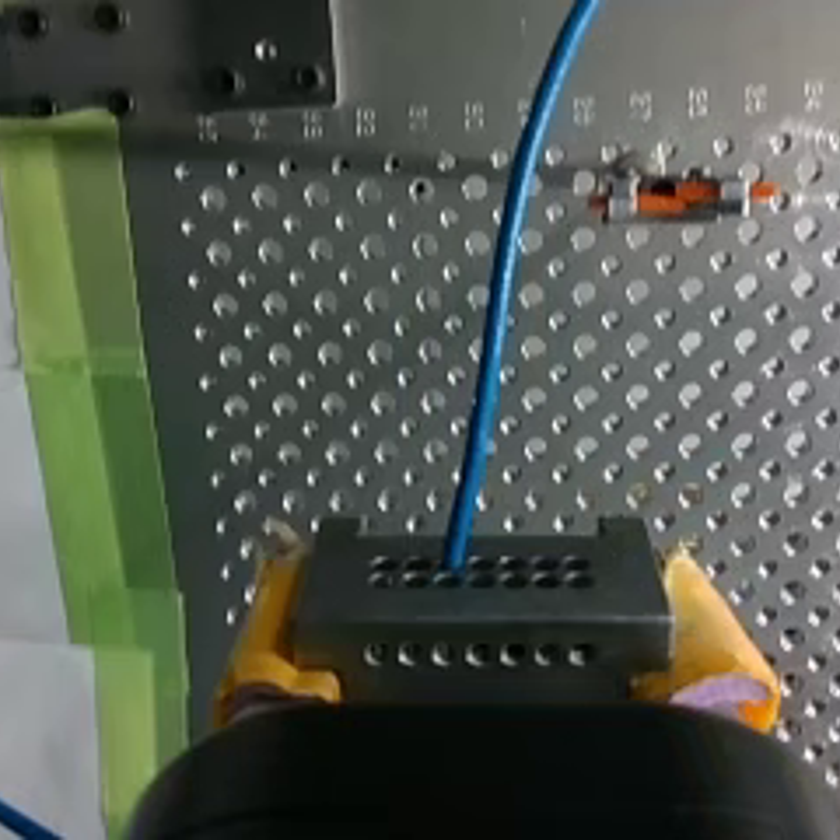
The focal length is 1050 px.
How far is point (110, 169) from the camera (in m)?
0.402
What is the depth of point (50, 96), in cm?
39.6
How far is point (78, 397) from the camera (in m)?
0.427
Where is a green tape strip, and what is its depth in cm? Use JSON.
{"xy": [57, 166], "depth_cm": 40.3}
